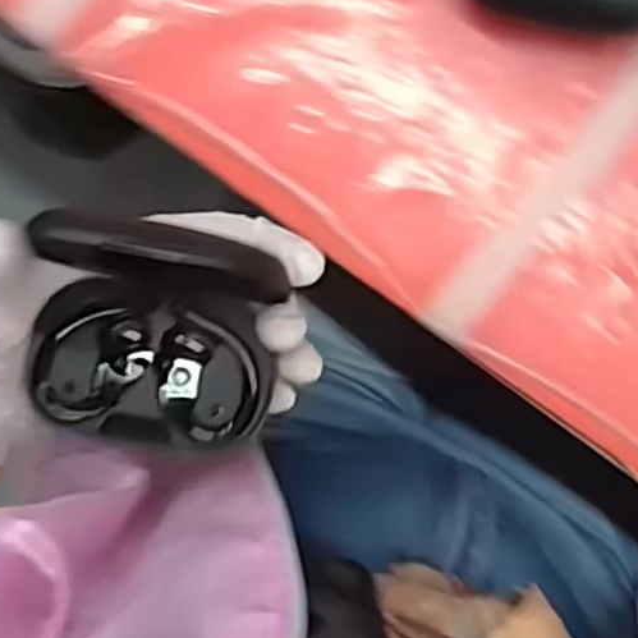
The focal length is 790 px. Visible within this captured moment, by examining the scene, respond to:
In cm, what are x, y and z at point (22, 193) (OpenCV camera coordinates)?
(-42.5, -18.4, 120.1)

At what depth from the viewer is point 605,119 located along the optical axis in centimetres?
30.9

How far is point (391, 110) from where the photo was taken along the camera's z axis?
31.9 centimetres

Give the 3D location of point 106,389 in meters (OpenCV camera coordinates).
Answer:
(-0.074, 0.025, 0.293)

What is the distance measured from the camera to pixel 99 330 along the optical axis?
0.30 meters

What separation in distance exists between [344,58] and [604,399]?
0.18m

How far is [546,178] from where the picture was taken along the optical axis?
1.042 ft

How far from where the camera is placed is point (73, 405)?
28.8cm

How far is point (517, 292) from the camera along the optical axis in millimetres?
326

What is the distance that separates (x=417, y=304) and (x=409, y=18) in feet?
0.38

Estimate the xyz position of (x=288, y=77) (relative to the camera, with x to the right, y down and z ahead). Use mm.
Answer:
(-11, -100, 326)

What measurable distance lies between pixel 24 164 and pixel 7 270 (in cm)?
101.7

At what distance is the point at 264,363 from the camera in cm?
29.9

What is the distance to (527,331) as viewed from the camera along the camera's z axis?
32.8 cm

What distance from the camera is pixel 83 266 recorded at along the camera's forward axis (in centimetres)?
30.4
